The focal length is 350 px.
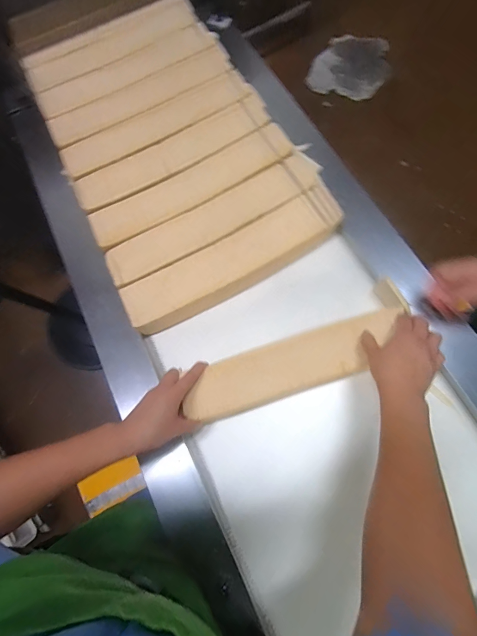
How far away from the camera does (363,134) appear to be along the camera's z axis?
70.72 inches

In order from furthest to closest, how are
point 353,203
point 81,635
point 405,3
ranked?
point 405,3 > point 353,203 > point 81,635

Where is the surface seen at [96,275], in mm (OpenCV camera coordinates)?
(-255, -77, 625)

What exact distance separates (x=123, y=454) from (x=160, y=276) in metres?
0.284

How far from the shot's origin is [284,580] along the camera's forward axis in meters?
0.476

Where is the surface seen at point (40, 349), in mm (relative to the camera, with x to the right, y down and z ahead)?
(-886, 140, 1560)

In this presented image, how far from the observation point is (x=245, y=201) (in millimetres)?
602

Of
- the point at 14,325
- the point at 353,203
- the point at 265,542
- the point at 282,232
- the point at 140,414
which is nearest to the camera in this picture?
the point at 140,414

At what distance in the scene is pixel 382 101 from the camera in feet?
5.755

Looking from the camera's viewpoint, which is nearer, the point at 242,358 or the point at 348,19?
the point at 242,358

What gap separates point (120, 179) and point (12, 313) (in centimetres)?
118.9

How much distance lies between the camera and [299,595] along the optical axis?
0.478 metres

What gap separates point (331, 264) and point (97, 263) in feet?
1.394

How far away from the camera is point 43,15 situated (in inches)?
30.31

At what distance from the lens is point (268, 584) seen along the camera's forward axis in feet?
1.554

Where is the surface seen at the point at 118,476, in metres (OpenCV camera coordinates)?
(-0.459, 0.606, 1.327)

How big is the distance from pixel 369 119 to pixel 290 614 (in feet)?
6.602

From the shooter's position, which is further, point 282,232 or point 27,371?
point 27,371

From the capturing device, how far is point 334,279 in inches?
25.62

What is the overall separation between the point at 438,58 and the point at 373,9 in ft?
1.446

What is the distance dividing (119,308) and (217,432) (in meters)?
0.275

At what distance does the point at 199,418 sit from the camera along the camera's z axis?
49.7cm
